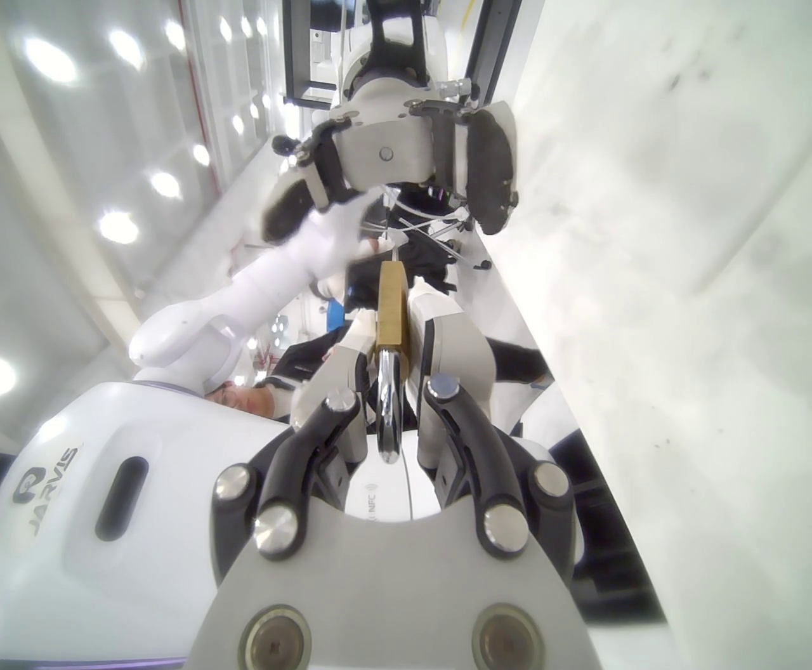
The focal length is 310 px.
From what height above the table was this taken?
0.212 metres
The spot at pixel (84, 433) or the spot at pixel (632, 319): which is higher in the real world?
the spot at pixel (84, 433)
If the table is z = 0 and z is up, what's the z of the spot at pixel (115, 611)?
0.384 metres
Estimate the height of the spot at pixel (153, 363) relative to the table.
0.480 metres
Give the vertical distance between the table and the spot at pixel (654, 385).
0.000 metres
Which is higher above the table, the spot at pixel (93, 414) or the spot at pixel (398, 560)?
the spot at pixel (93, 414)
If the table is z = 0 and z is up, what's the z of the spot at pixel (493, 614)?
0.187 metres
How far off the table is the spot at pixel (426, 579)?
0.197 metres
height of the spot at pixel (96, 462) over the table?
0.427 metres
